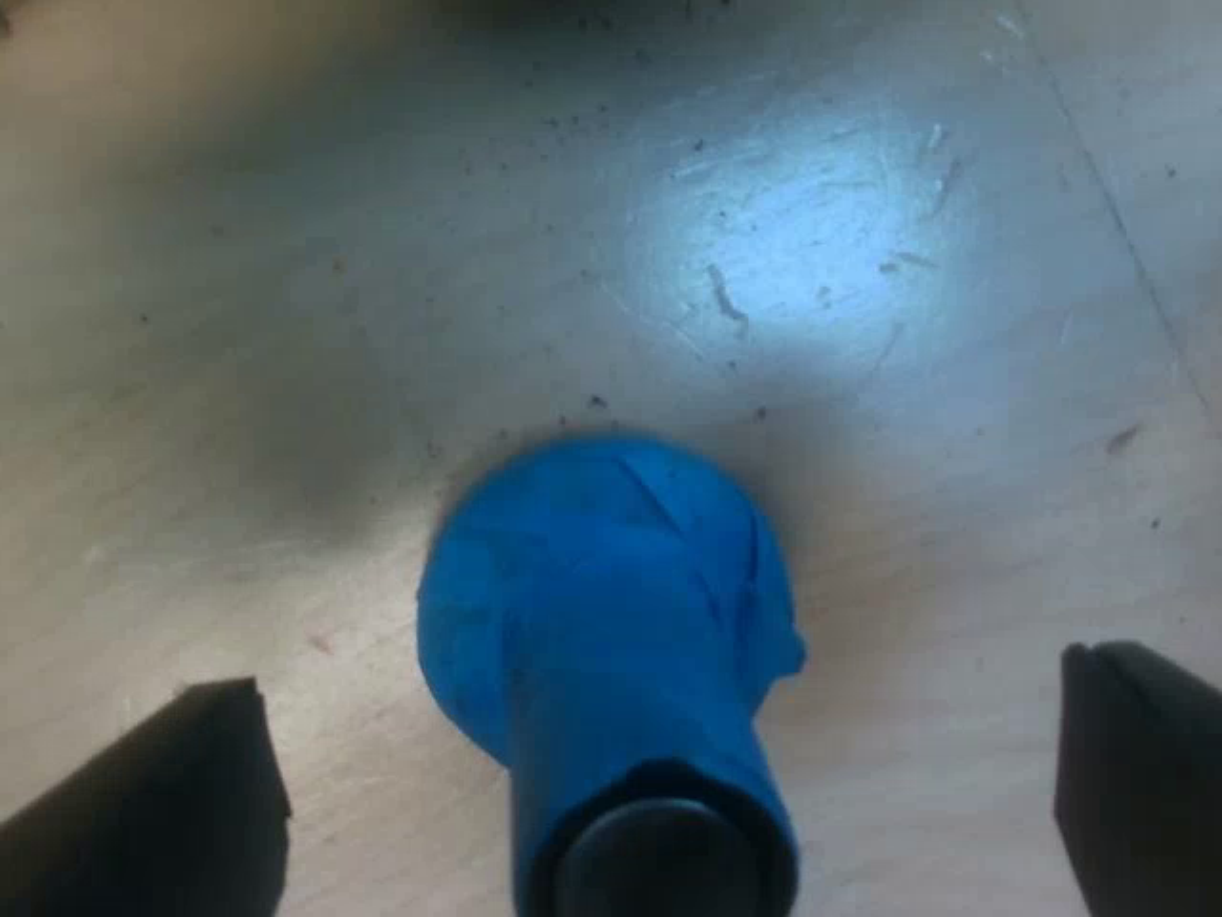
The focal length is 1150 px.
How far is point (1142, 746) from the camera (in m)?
0.099
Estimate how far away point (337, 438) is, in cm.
15.5
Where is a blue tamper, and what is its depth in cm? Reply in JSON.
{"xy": [604, 625], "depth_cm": 12.3}
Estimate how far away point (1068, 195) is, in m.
0.156
